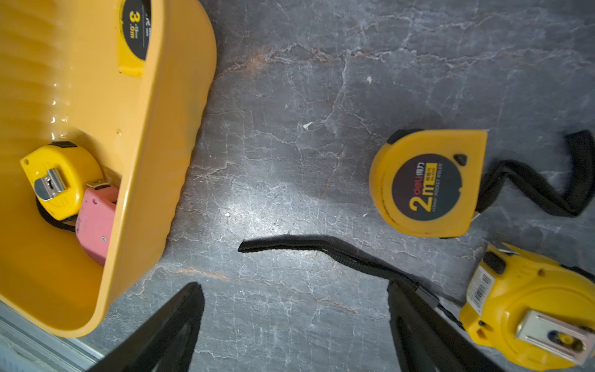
The alignment correction needed for the box at column 160, row 161 in the gripper's own frame is 82 millimeters left and 41 millimeters up.
Compared with the jaws, the wide strap at column 322, row 249 is off to the right.
To be level with the box at column 160, row 161, the gripper must still advance 55 millimeters.
Along where the gripper points, the separation between its tips and the wide strap at column 322, row 249 is 60 millimeters.
